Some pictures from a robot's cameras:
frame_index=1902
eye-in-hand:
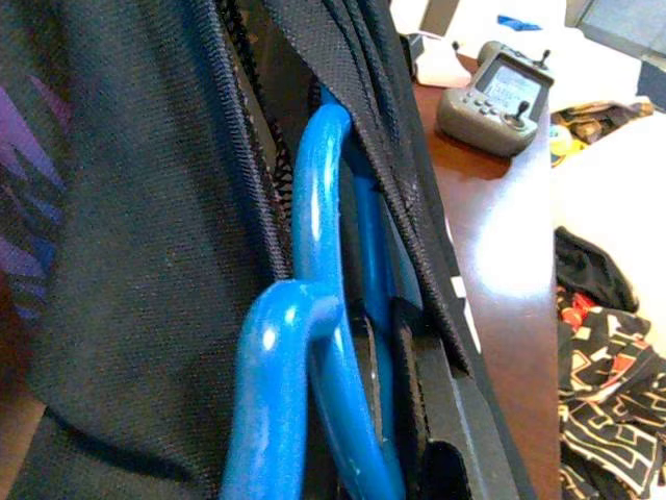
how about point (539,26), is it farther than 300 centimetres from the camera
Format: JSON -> {"result": false}
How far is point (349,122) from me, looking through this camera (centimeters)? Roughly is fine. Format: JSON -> {"result_cm": 8}
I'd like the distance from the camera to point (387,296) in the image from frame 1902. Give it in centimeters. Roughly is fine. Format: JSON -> {"result_cm": 9}
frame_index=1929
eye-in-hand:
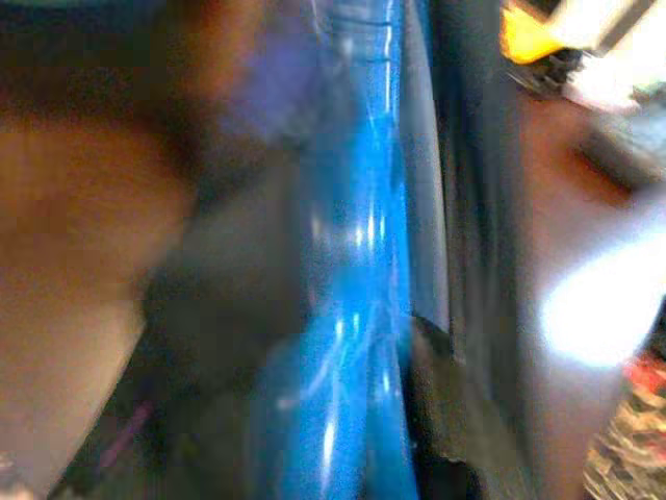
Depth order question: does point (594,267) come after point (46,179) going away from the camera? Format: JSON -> {"result": true}
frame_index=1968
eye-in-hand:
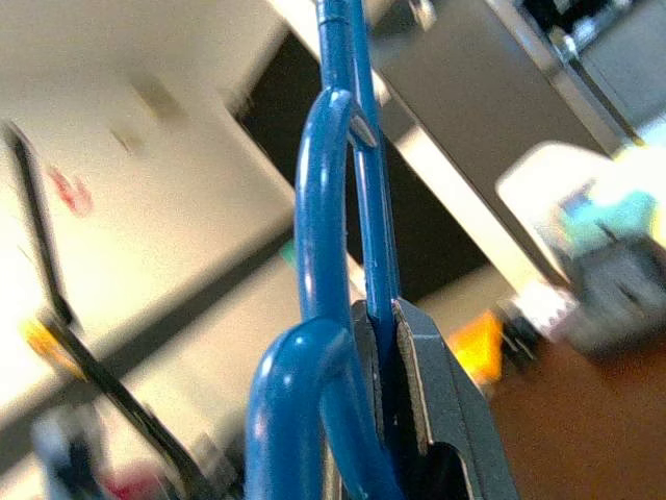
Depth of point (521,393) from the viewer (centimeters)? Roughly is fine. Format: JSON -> {"result_cm": 48}
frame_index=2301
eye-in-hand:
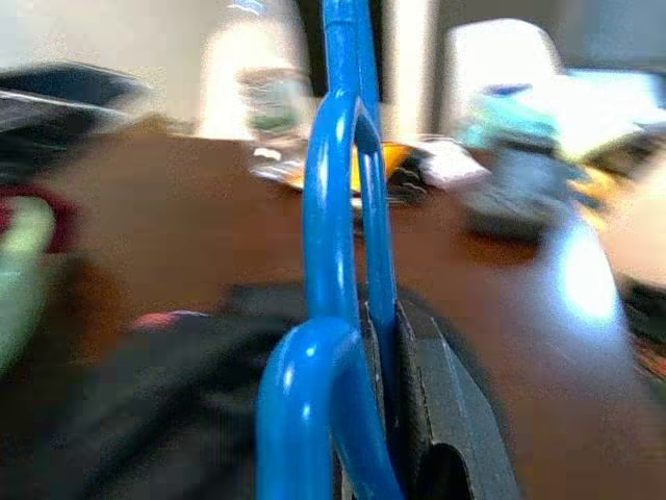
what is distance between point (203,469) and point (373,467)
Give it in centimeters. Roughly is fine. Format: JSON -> {"result_cm": 19}
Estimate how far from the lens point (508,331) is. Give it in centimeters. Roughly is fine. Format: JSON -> {"result_cm": 35}
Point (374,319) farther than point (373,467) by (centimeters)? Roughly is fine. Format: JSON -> {"result_cm": 3}
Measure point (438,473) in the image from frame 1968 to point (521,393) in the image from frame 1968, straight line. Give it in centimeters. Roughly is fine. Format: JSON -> {"result_cm": 48}
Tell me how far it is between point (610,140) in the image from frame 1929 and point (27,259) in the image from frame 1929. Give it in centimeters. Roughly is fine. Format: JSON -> {"result_cm": 49}
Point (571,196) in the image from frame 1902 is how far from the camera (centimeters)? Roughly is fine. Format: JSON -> {"result_cm": 59}
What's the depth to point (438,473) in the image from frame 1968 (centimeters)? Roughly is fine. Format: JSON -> {"result_cm": 6}
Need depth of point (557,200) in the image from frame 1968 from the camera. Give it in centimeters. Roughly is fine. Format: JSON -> {"result_cm": 116}
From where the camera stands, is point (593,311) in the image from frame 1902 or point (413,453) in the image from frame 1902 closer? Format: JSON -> {"result": "point (413,453) in the image from frame 1902"}
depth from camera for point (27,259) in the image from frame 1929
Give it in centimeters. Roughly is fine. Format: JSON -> {"result_cm": 21}
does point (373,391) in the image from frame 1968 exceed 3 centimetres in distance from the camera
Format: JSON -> {"result": true}
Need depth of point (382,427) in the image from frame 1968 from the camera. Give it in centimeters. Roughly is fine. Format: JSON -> {"result_cm": 7}
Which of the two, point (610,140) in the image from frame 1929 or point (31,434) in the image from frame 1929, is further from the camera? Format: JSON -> {"result": "point (610,140) in the image from frame 1929"}
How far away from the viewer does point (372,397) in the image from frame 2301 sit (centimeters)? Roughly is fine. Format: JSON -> {"result_cm": 6}
